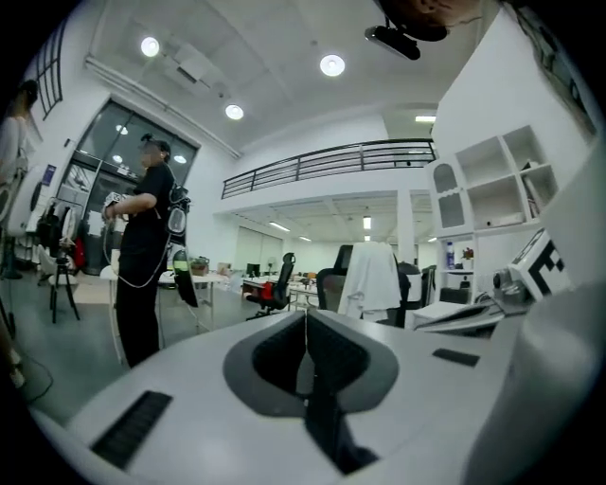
Operator: How much farther away does point (376,200) sit than point (415,176)?
Options: 1.09 meters | 1.59 meters | 0.75 meters
Robot: 1.09 meters
Operator: How far from the camera would you say point (314,182) is?
Options: 1.07 meters | 3.11 meters | 1.83 meters
Robot: 3.11 meters
Operator: Point (364,318) is how far from the camera?
Options: 0.62 meters | 0.40 meters
Robot: 0.62 meters
Operator: Compare the depth of point (366,222) and point (373,128); which is closer to the camera?
Options: point (373,128) | point (366,222)
Robot: point (373,128)
Operator: How far from the camera would you say point (213,155) is?
Options: 2.45 meters | 6.57 meters | 4.01 meters
Robot: 4.01 meters
Operator: Estimate, in the real 3D scene, the distance from point (364,318) to point (376,200).
Options: 1.87 meters | 3.47 meters
Robot: 3.47 meters
